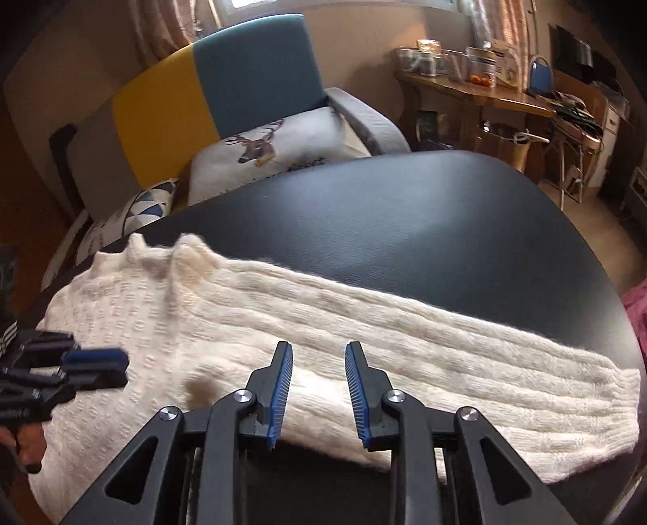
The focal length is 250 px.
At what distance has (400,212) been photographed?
23.2 centimetres

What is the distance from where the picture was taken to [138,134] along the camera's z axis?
1.948 feet

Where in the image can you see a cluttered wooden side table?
[477,95]

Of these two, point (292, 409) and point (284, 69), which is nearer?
point (292, 409)

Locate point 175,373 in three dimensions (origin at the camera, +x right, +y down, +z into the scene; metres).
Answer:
(-0.109, 0.070, 0.158)

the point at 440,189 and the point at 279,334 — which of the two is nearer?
the point at 279,334

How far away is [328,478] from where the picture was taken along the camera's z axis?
0.371 feet

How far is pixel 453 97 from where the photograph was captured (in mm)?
515

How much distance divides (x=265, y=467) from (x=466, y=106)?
36.25 inches

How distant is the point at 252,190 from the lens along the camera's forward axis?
312mm

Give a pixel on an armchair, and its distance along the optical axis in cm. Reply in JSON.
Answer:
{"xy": [251, 73], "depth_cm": 55.7}

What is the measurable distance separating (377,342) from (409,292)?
48 mm

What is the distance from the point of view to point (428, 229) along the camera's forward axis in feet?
0.696

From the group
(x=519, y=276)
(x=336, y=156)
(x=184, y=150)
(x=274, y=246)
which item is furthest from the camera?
(x=184, y=150)

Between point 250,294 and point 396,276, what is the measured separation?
12.0 cm

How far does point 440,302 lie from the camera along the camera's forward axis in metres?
0.169

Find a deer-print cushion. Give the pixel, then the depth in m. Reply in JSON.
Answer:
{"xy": [283, 150], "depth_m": 0.556}

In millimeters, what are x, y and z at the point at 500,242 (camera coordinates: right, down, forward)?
(174, -38, 188)

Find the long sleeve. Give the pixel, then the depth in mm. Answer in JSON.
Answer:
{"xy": [465, 355], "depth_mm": 139}

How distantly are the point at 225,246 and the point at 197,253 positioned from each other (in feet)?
0.106

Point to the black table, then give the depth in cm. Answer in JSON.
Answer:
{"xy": [425, 226], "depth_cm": 21.5}

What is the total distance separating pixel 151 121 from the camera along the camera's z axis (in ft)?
1.903
